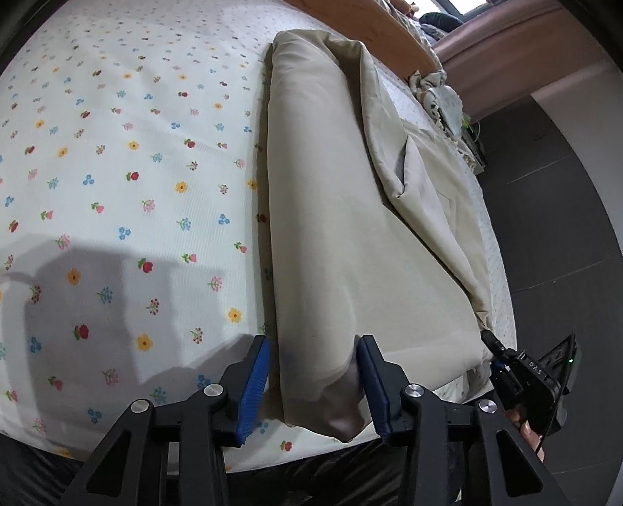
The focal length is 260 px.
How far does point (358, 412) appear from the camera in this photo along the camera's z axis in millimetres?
96

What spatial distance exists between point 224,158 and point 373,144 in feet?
0.344

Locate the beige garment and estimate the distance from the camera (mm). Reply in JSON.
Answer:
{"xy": [343, 218], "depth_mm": 132}

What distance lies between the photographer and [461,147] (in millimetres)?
715

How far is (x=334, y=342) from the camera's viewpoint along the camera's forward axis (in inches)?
3.97

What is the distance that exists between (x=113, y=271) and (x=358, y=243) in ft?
0.403

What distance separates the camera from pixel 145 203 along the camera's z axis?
4.24 inches

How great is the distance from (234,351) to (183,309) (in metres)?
0.032

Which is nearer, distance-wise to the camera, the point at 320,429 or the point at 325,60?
the point at 320,429

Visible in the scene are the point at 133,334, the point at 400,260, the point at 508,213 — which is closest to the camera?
the point at 133,334

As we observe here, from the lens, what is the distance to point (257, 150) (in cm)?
16.6

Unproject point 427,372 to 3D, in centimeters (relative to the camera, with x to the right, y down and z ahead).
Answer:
(7.6, 7.7, 14.1)

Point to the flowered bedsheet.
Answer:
(101, 173)

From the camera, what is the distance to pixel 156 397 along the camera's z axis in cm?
8.1

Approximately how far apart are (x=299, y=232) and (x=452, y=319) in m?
0.151

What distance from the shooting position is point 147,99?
0.408 feet

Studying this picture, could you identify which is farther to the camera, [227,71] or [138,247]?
[227,71]

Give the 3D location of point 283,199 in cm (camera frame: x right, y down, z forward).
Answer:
(-1.5, -2.8, 13.1)

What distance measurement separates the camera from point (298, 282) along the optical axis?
113 mm
